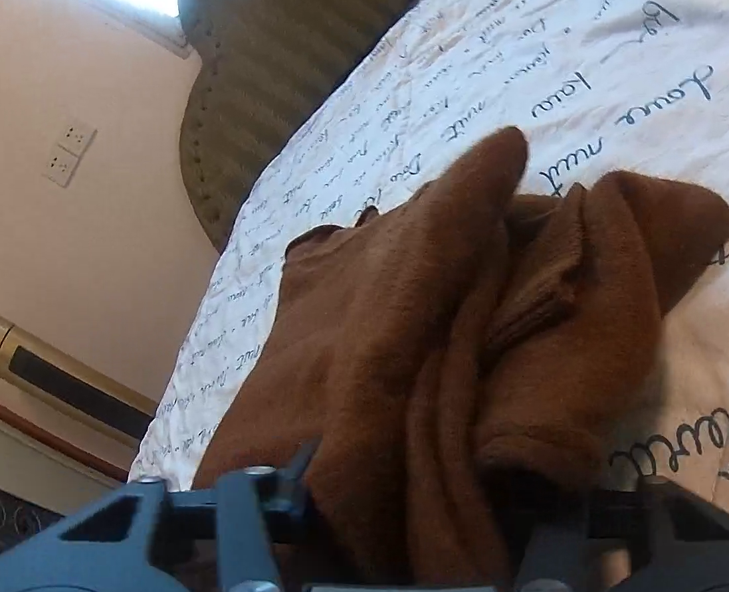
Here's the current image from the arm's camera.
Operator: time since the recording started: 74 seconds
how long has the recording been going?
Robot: it's been going for 74 seconds.
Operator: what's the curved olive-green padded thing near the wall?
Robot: a headboard
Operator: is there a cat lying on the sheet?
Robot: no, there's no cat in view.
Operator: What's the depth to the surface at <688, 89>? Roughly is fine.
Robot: About 6 inches
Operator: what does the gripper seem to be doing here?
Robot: it looks like it's handling or folding a brown piece of clothing on a bed.
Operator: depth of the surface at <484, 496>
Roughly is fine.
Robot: About 3 inches
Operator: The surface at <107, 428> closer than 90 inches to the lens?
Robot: Yes
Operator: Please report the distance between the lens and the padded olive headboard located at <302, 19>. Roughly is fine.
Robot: About 45 inches
